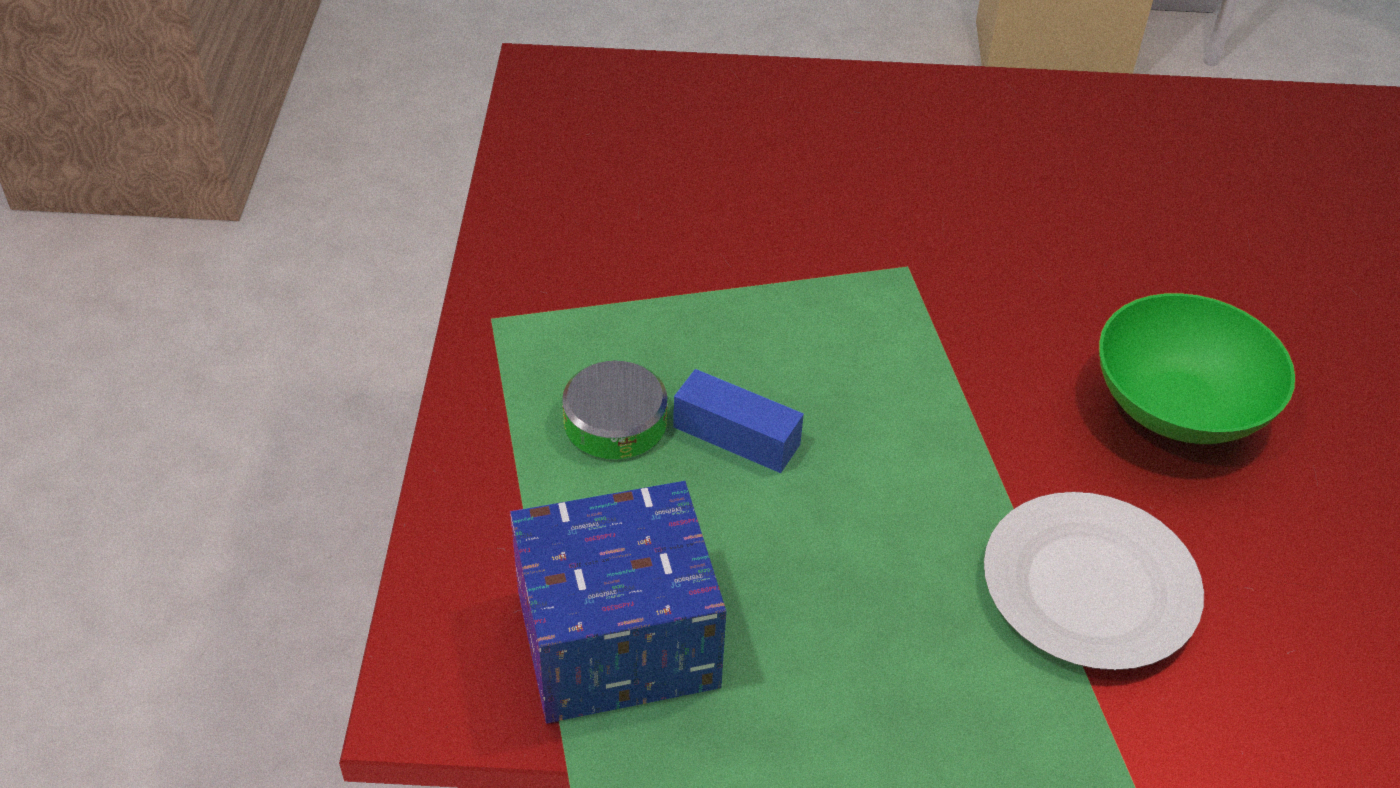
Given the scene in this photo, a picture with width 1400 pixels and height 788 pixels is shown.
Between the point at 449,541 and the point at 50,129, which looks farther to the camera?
the point at 50,129

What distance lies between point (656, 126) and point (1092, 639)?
692 millimetres

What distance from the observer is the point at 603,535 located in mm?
1095

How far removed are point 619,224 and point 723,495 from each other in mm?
337

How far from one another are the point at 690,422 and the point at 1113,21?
70.20 inches

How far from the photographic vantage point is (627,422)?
4.099ft

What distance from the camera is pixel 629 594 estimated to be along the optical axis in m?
1.061

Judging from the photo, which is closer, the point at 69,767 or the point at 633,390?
the point at 633,390

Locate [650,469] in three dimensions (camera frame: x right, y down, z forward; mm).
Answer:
(-40, 61, 1263)

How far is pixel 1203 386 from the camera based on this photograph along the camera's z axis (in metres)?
1.337

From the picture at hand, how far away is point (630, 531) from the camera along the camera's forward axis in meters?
1.098

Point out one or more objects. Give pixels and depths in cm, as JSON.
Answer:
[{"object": "box", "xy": [618, 600], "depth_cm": 105.8}, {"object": "plate", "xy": [1094, 580], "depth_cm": 119.4}]

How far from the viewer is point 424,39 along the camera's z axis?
114.91 inches

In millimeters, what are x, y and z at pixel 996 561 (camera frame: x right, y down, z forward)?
(225, 127, 1191)

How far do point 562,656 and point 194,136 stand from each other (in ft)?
5.415

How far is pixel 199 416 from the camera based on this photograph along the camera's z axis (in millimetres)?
2271

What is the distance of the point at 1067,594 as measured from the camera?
118.5 cm

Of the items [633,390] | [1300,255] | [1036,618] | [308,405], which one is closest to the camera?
[1036,618]
